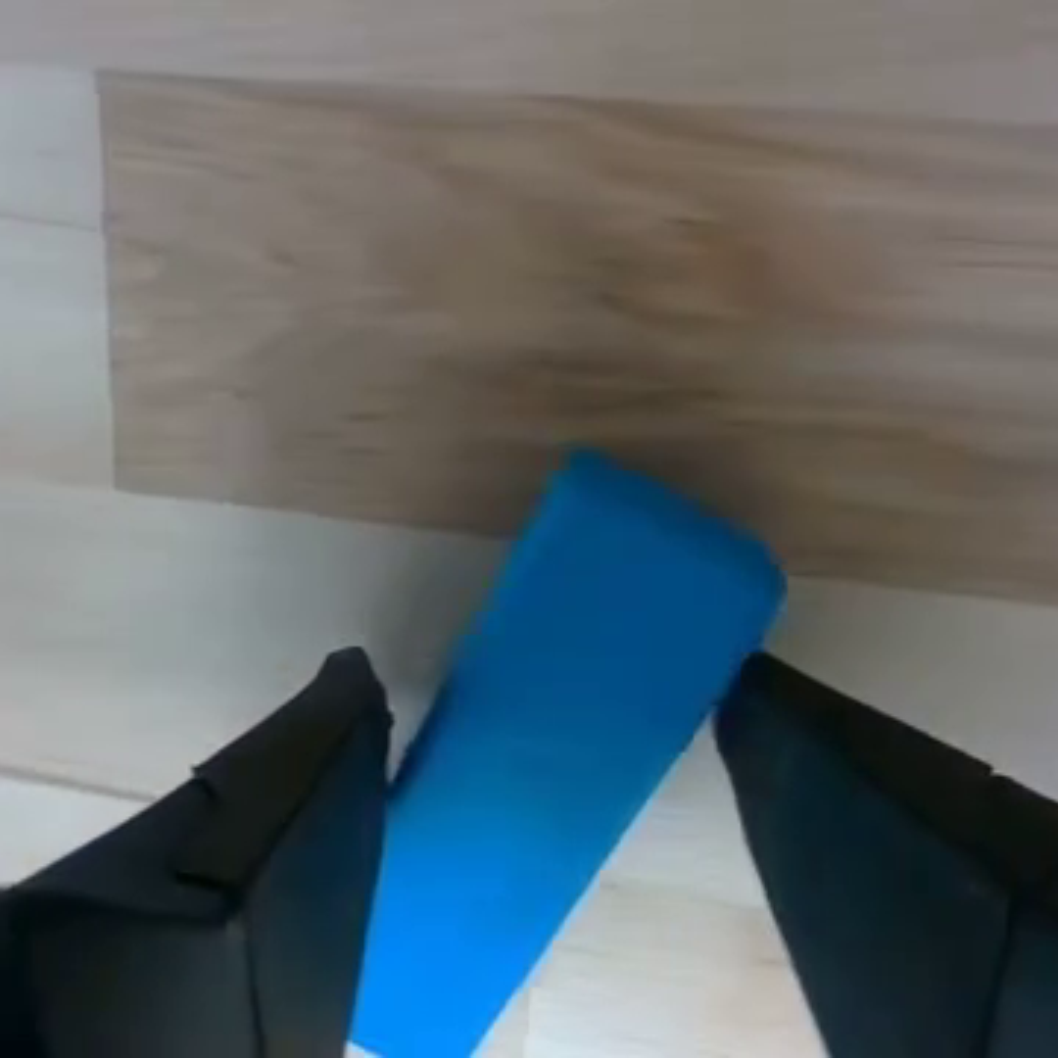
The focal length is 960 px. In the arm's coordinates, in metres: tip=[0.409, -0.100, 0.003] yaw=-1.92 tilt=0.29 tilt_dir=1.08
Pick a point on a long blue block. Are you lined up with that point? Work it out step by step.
Long blue block: at (618, 630)
Going straight down, the gripper lands at: (555, 704)
Error right in the picture ≈ 0.009 m
Error up in the picture ≈ 0.016 m
Picture right, in the arm's axes = (cos(yaw), sin(yaw)) = (cos(-1.92), sin(-1.92)) = (-0.342, -0.940)
Picture up, in the arm's axes = (-sin(yaw), cos(yaw)) = (0.940, -0.342)
Move = error right × picture right + error up × picture up = 0.009 × (-0.342, -0.940) + 0.016 × (0.940, -0.342) = (0.012, -0.014) m
New position = tip + move = (0.409, -0.100) + (0.012, -0.014) = (0.421, -0.114) m
Distance to move = √(0.012² + (-0.014)²) = 0.018 m
Lined up (within 0.02 m)? 0.018 < 0.02, so yes
